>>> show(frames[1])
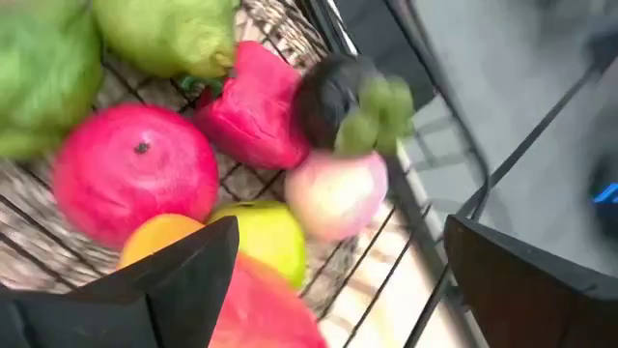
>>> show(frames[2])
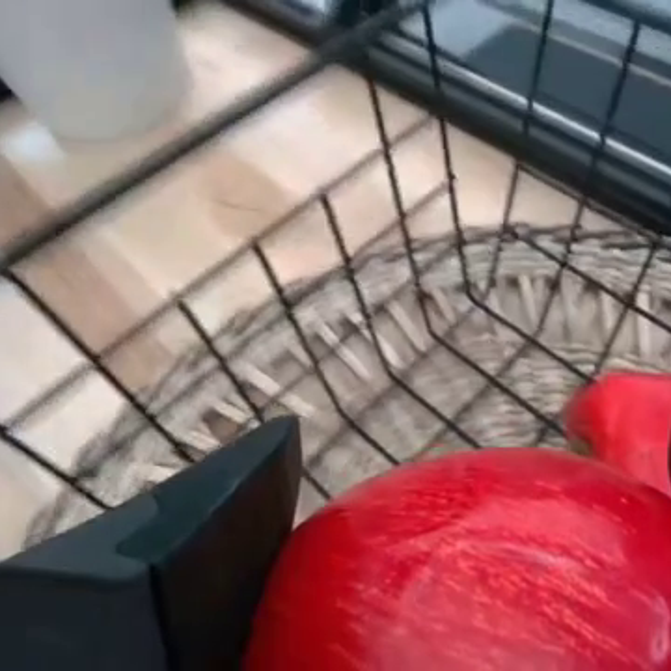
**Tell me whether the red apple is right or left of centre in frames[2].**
right

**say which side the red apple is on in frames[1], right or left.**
left

